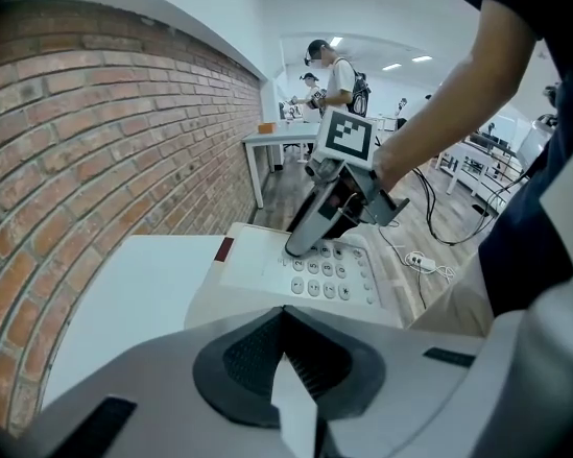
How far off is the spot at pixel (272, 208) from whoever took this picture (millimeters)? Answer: 1830 millimeters
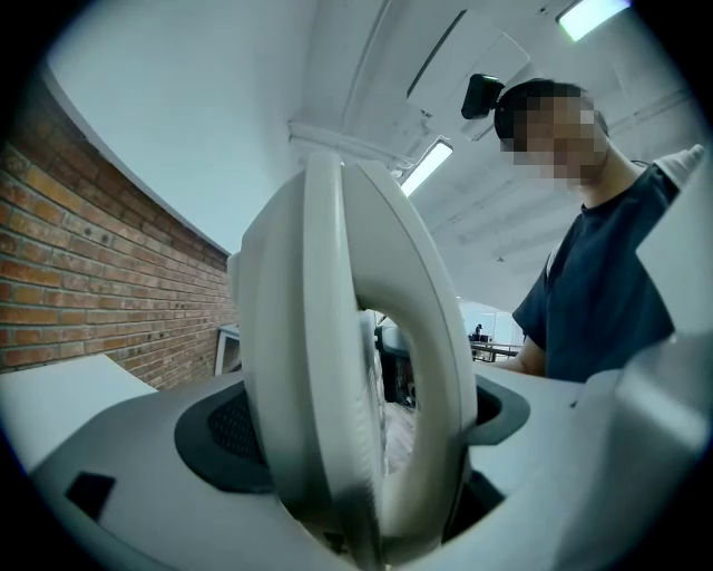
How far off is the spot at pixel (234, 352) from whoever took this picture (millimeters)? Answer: 1859 millimeters
